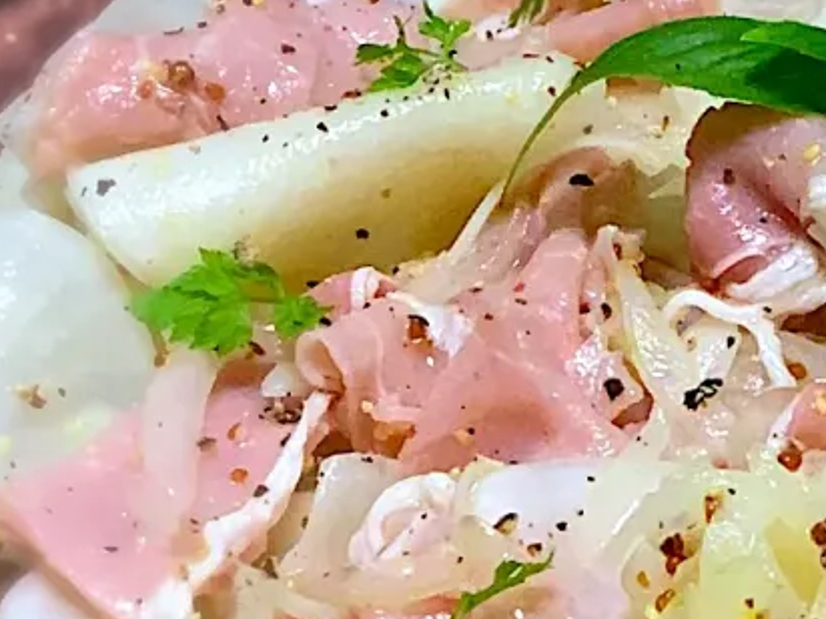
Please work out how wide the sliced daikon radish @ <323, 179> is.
1.8 cm
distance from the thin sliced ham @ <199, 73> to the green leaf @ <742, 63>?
7.1 cm
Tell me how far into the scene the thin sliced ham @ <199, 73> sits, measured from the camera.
44.3 cm
